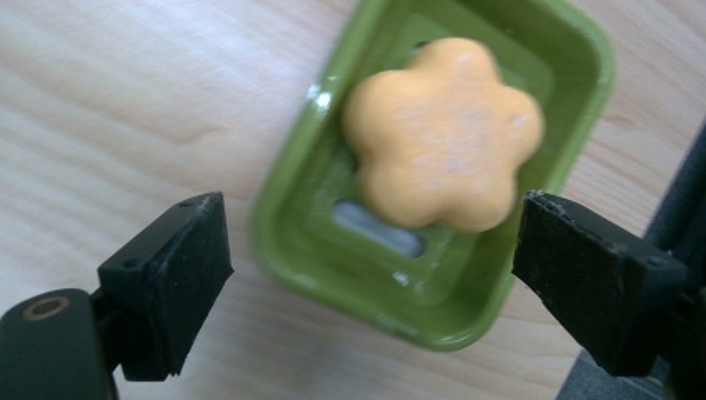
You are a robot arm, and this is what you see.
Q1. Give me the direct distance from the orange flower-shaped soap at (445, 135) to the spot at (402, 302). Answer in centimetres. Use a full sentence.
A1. The estimated distance from the spot at (402, 302) to the orange flower-shaped soap at (445, 135) is 6.5 centimeters.

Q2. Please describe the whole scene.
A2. A glossy green dish with rounded corners and slots in its base sits on a pale surface with wood grain, holding an orange piece with five rounded lobes that resembles a bar of soap. Two black gripper fingers extend into view from the left and right. Some dark material is visible along the right edge.

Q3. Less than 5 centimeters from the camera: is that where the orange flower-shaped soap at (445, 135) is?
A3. No.

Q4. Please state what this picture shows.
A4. The picture shows an orange, flower-shaped object resting in a green dish on a light wooden surface, with black gripper fingers on either side.

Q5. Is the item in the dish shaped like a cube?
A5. No, it is flower-shaped.

